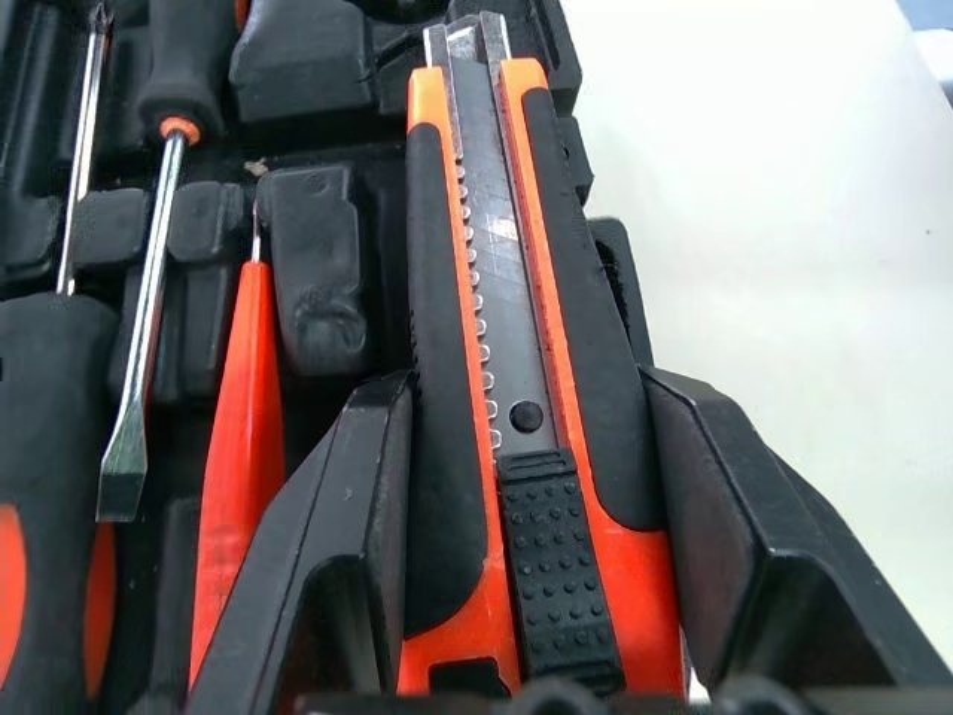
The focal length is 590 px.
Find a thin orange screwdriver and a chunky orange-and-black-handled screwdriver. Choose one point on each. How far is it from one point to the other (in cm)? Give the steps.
Thin orange screwdriver: at (246, 450), depth: about 10.1 cm
Chunky orange-and-black-handled screwdriver: at (194, 36), depth: about 14.4 cm
Gap across the image: about 10.1 cm
Depth gap = 14.4 - 10.1 = 4.3 cm
Straight-line distance = sqrt(gap across the image^2 + depth gap^2) = sqrt(10.1^2 + 4.3^2) = 11.0 cm
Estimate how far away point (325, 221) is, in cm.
12.2
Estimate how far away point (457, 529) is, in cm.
7.8
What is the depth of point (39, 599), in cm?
9.3
